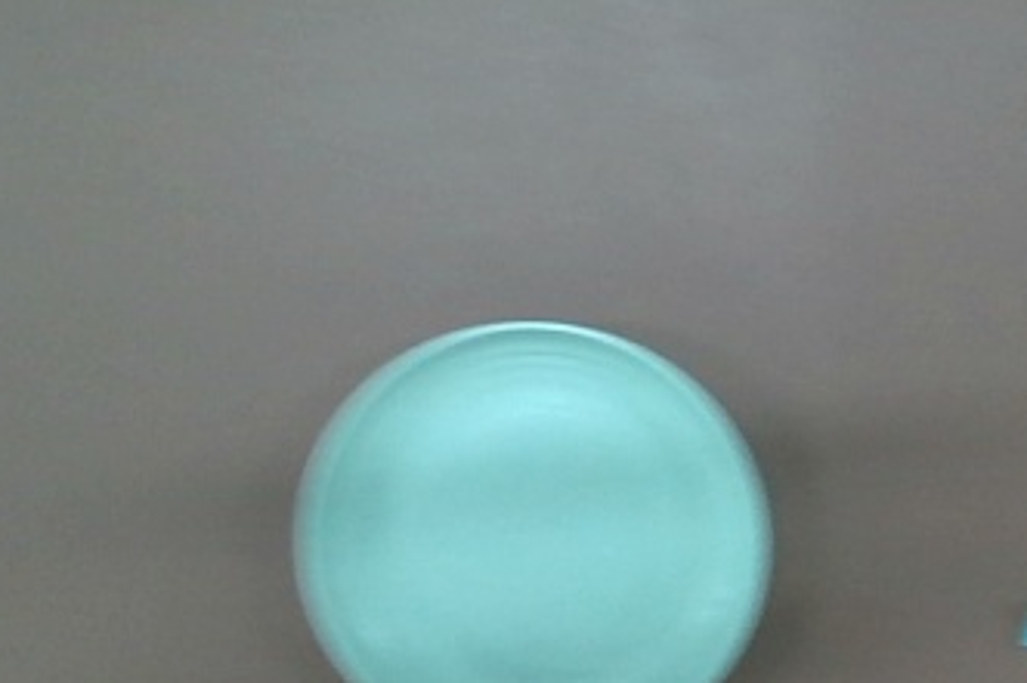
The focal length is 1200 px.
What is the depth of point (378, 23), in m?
0.49
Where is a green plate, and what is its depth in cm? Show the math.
Position in the image: (536, 545)
Edge pixels: (295, 542), (768, 542)
Span in pixels = 768 − 295 = 473 px
True span ≈ 20.3 cm
Distance = focal length × true span ÷ span in pixels = 1200 × 20.3 ÷ 473 = 51.5 cm
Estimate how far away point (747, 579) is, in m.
0.53
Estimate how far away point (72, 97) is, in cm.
49.2
